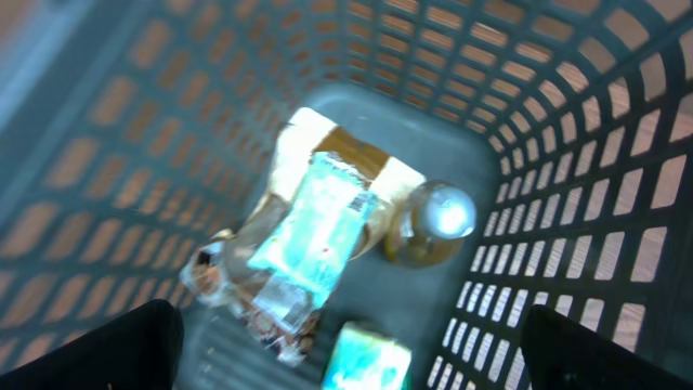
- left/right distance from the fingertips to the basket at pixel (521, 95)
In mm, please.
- Right by 144mm.
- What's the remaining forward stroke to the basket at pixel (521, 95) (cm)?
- ~22.7cm.
